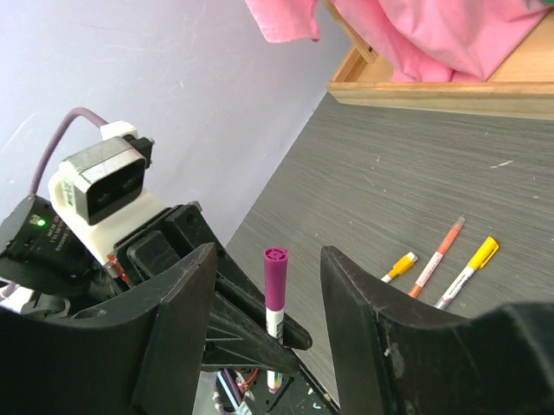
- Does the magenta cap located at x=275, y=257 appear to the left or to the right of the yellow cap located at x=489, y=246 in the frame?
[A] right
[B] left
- B
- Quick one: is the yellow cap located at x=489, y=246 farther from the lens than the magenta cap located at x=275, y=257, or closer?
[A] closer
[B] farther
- B
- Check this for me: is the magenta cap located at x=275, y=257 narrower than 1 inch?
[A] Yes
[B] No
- A
